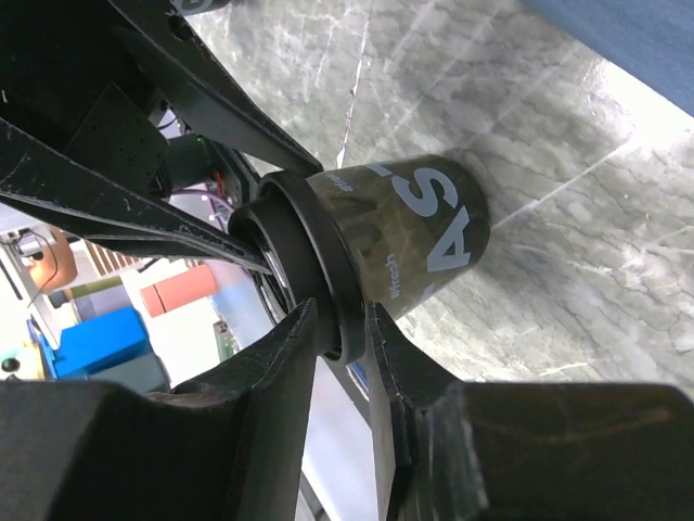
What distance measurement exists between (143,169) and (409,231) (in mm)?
129

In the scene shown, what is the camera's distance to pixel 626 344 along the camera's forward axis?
0.175m

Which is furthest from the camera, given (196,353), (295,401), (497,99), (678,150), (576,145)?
(196,353)

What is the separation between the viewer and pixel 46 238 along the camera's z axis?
3.008 ft

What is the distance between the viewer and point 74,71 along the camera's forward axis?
15.1 cm

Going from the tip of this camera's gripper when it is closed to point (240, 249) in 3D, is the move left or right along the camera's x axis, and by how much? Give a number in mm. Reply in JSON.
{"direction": "left", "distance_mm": 42}

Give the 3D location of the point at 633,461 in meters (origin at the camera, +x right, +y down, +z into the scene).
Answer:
(0.020, 0.015, 0.030)

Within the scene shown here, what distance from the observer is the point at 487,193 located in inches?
8.20

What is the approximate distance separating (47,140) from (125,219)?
4.1 cm

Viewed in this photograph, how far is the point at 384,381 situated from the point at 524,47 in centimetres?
15.0

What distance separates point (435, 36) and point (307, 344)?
6.19 inches

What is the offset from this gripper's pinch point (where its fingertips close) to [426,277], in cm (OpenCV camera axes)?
(3.5, -1.1, 2.6)

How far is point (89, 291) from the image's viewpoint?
2633 millimetres

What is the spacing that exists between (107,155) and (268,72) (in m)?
0.209

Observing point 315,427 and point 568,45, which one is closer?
point 568,45

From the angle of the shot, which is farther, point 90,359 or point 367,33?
point 90,359

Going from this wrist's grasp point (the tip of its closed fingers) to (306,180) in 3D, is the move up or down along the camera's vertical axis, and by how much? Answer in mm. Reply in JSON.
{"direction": "up", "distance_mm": 48}

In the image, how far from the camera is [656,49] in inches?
5.06

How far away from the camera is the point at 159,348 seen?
2.390 m

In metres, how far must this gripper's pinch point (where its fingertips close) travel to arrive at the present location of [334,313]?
0.006

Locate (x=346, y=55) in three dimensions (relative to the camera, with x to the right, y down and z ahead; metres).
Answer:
(-0.005, -0.124, 0.260)

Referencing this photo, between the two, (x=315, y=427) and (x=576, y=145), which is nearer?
(x=576, y=145)

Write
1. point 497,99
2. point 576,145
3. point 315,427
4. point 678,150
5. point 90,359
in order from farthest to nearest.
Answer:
point 90,359
point 315,427
point 497,99
point 576,145
point 678,150

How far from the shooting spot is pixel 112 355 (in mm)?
2305

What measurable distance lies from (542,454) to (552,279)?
18.0cm

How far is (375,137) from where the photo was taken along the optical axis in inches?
10.45

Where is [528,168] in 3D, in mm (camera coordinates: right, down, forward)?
(75, -39, 184)
